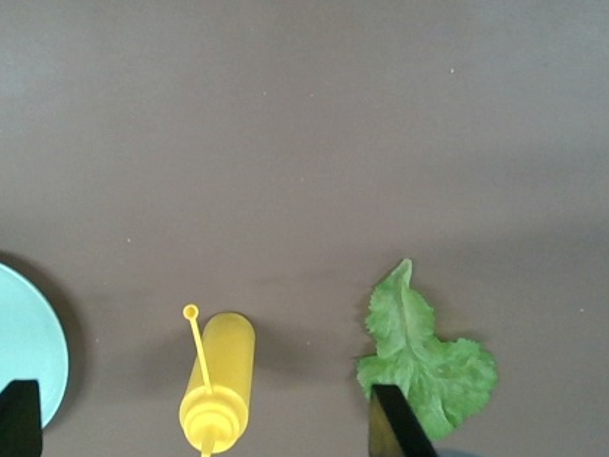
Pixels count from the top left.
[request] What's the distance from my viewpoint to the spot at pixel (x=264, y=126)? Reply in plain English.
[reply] From where the picture was taken, the spot at pixel (x=264, y=126) is about 48.0 centimeters away.
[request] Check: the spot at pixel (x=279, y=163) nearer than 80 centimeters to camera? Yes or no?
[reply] yes
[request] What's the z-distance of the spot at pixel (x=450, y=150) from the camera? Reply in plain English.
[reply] From where the picture was taken, the spot at pixel (x=450, y=150) is about 49.3 centimeters away.
